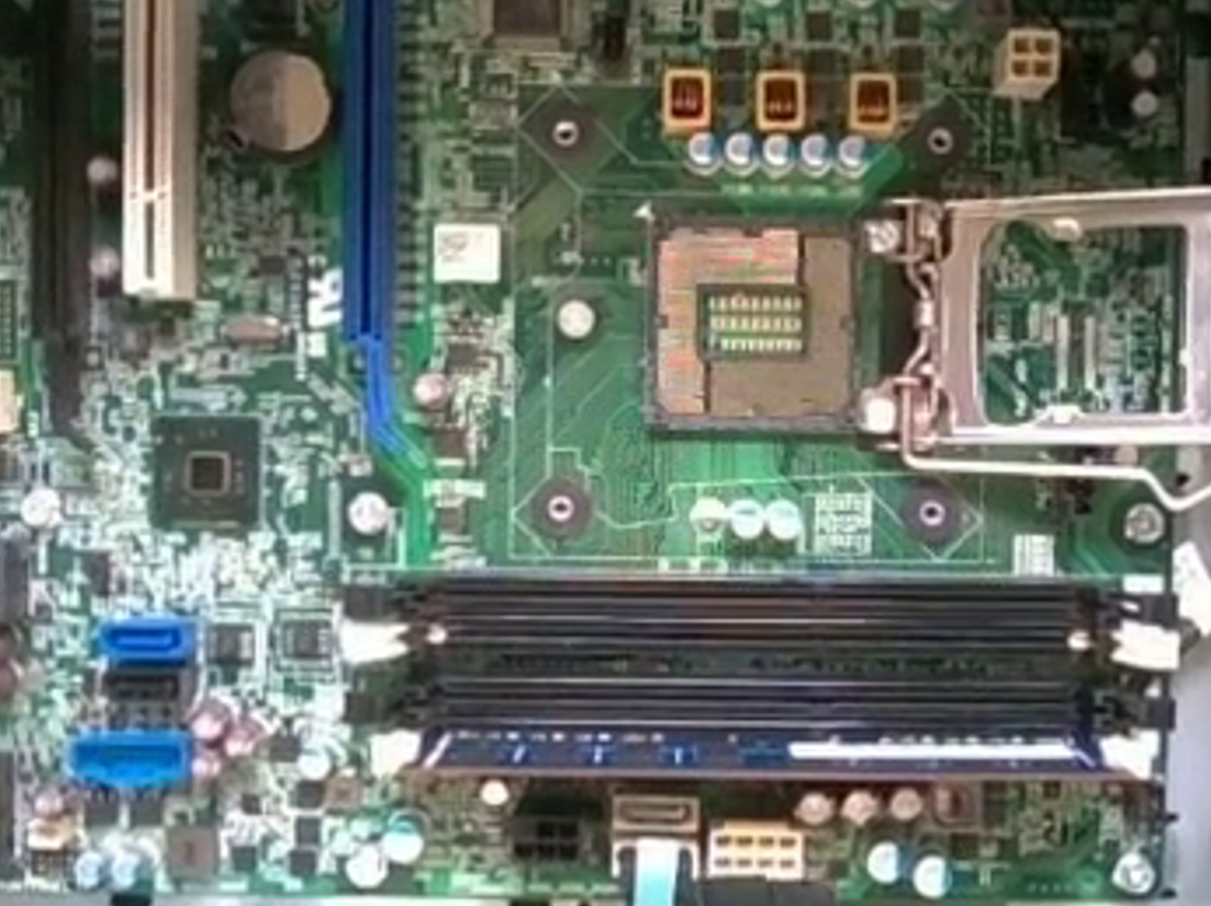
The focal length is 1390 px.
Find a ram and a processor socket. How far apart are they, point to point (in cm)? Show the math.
Ram: pixel (757, 743), depth ≈ 27.2 cm
Processor socket: pixel (757, 316), depth ≈ 28.0 cm
Difference in the image plane ≈ 8.5 cm
Depth difference = 28.0 - 27.2 = 0.8 cm
Straight-line distance = √(difference in the image plane² + depth difference²) = √(8.5² + 0.8²) = 8.5 cm
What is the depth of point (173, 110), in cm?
26.5
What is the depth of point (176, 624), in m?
0.28
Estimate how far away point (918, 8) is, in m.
0.28
